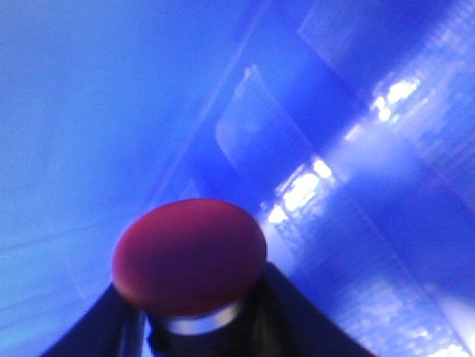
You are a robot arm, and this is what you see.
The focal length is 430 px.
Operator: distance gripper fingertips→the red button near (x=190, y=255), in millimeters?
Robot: around 30 millimeters
